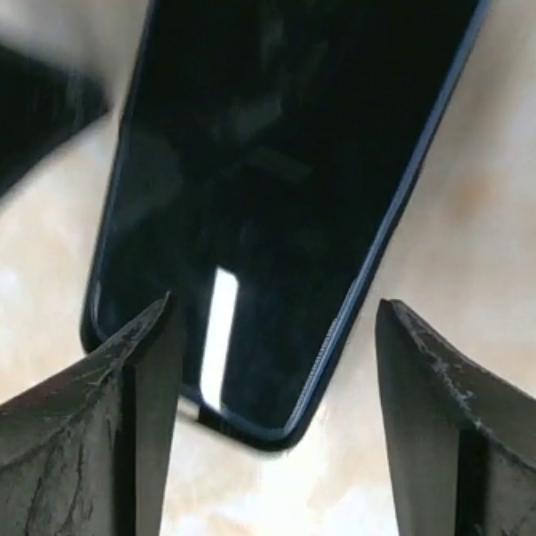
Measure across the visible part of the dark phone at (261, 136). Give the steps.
True size ≈ 8.0 cm
Edge pixels: (130, 82), (410, 197)
Size in pixels = √((410 − 130)² + (197 − 82)²) = 303 px
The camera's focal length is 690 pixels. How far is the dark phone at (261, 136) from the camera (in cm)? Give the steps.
Distance from the camera = focal length × true size / size in pixels = 690 × 8.0 / 303 = 18.2 cm
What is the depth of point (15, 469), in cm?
6.3
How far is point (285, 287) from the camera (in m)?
0.191
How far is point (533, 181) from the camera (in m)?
0.168
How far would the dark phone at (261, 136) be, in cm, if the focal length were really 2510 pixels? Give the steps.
Distance from the camera = focal length × true size / size in pixels = 2510 × 8.0 / 303 = 66.3 cm
